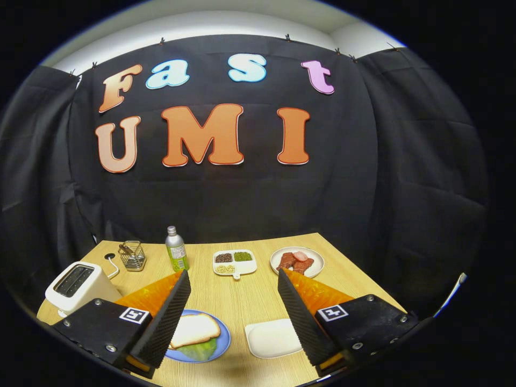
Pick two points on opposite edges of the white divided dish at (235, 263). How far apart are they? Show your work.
Actual size ≈ 16.3 cm
Edge pixels: (212, 264), (257, 264)
Size in pixels = 257 − 212 = 45 px
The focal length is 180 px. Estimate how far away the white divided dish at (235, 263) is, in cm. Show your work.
Depth = focal length × actual size ÷ size in pixels = 180 × 16.3 ÷ 45 = 65.2 cm
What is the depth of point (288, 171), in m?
0.77
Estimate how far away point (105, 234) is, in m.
0.93
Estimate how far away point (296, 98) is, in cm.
65.8
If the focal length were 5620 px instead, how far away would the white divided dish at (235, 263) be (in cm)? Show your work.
Depth = focal length × actual size ÷ size in pixels = 5620 × 16.3 ÷ 45 = 2035.7 cm
